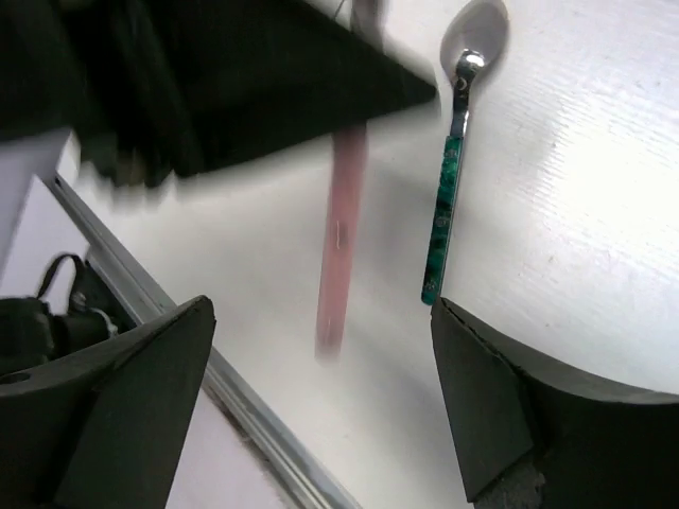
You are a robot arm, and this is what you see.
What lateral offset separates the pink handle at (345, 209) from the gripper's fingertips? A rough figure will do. Right 10 mm.
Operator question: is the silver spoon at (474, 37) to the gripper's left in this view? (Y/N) N.
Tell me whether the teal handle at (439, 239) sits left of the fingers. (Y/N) N.
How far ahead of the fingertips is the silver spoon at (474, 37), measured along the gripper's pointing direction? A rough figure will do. Around 208 mm.
